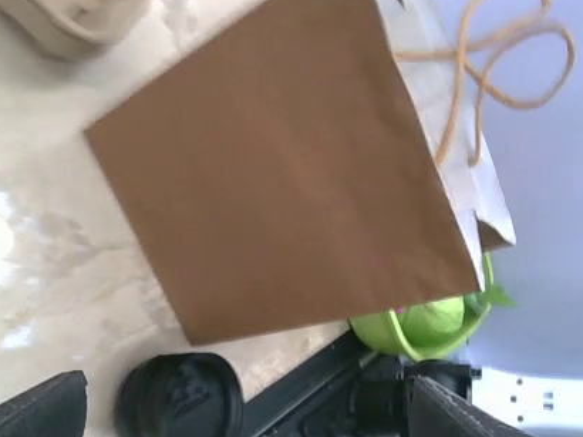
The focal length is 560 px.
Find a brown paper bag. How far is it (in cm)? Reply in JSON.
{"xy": [293, 162], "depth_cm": 36.0}
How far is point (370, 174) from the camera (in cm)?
33.4
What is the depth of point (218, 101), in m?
0.370
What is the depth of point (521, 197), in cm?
73.8
